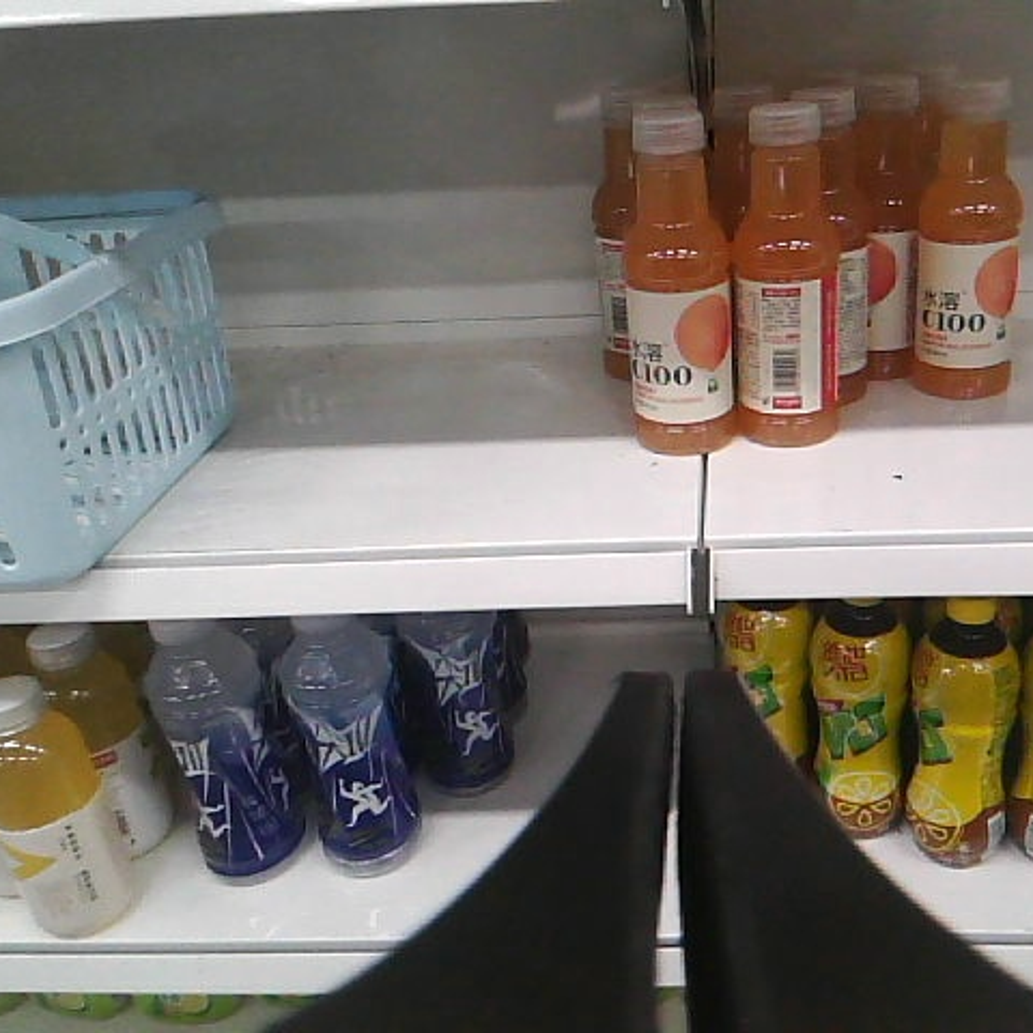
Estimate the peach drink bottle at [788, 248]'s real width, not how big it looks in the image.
~6.0 centimeters

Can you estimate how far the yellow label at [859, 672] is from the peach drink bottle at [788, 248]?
~27.8 centimeters

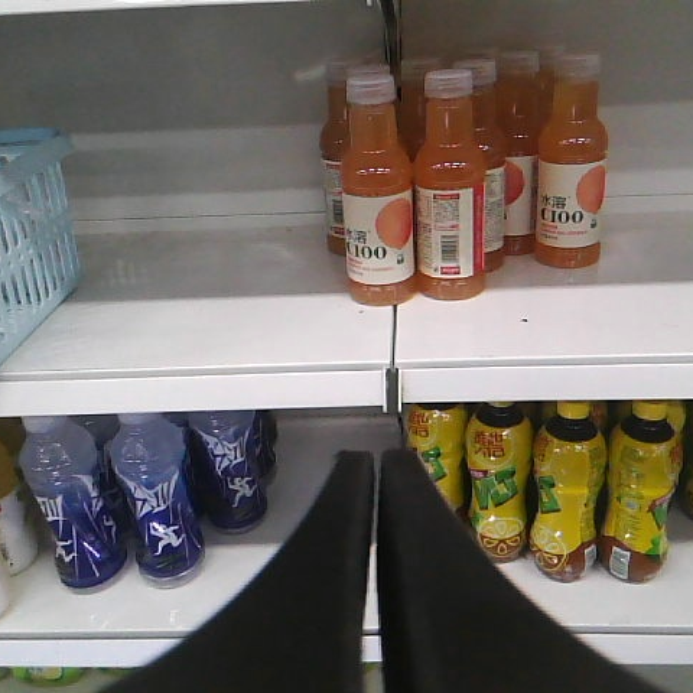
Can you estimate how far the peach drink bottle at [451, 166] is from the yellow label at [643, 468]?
~32.8 centimeters

